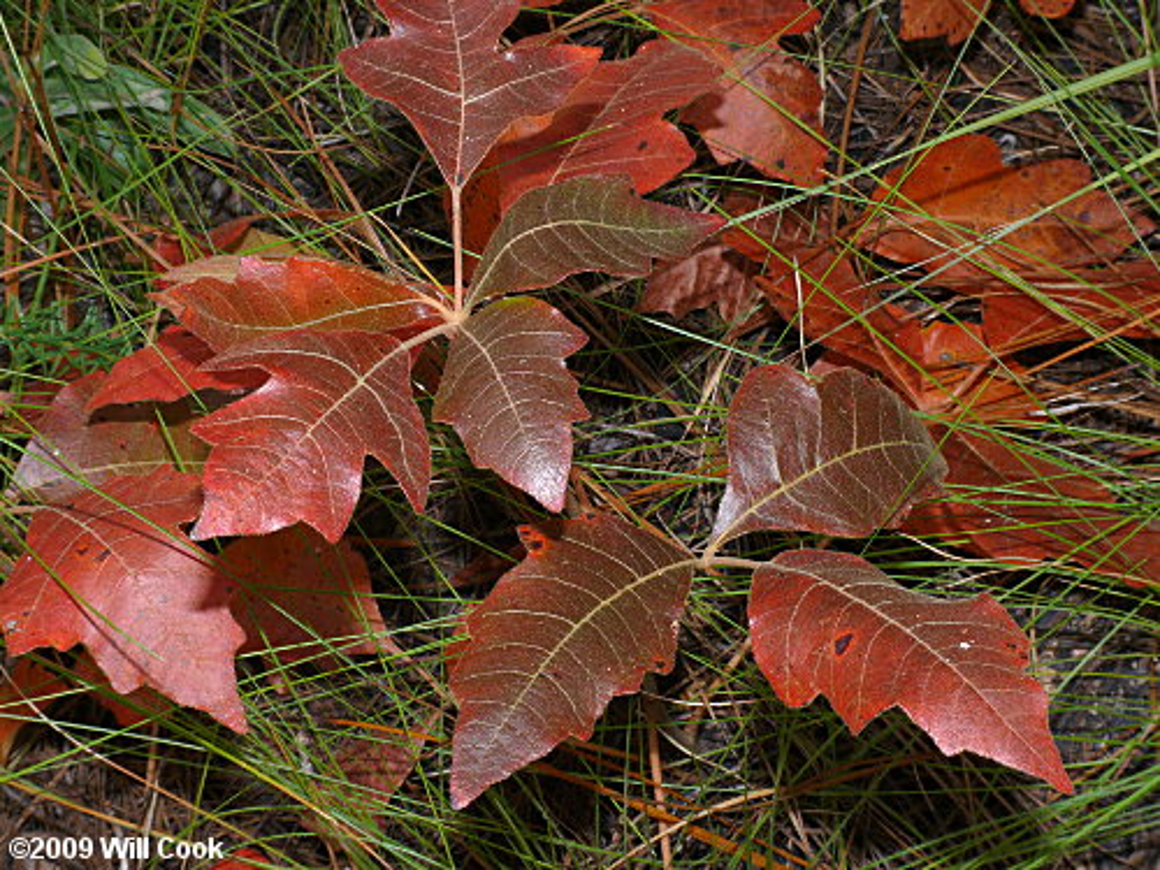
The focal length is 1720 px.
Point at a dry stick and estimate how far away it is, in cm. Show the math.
Pixel: (850, 114)
Opposite edges: (831, 235), (871, 15)
Span in pixels = √((871 − 831)² + (235 − 15)²) = 224 px
True span ≈ 5.5 cm
Depth = focal length × true span / span in pixels = 1720 × 5.5 / 224 = 42.2 cm
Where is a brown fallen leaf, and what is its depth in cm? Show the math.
Pixel: (996, 214)
Opposite edges: (875, 207), (1154, 226)
Span in pixels = √((1154 − 875)² + (226 − 207)²) = 280 px
True span ≈ 6.8 cm
Depth = focal length × true span / span in pixels = 1720 × 6.8 / 280 = 41.8 cm
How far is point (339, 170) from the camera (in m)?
0.449
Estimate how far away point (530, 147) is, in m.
0.395
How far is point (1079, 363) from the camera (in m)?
0.422
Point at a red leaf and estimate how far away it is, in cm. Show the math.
Pixel: (901, 657)
Opposite edges: (752, 590), (1073, 787)
Span in pixels = √((1073 − 752)² + (787 − 590)²) = 377 px
True span ≈ 7.3 cm
Depth = focal length × true span / span in pixels = 1720 × 7.3 / 377 = 33.3 cm
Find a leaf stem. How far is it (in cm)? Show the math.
Pixel: (458, 242)
Opposite edges: (455, 184), (458, 314)
Span in pixels = √((458 − 455)² + (314 − 184)²) = 130 px
True span ≈ 2.8 cm
Depth = focal length × true span / span in pixels = 1720 × 2.8 / 130 = 37.0 cm
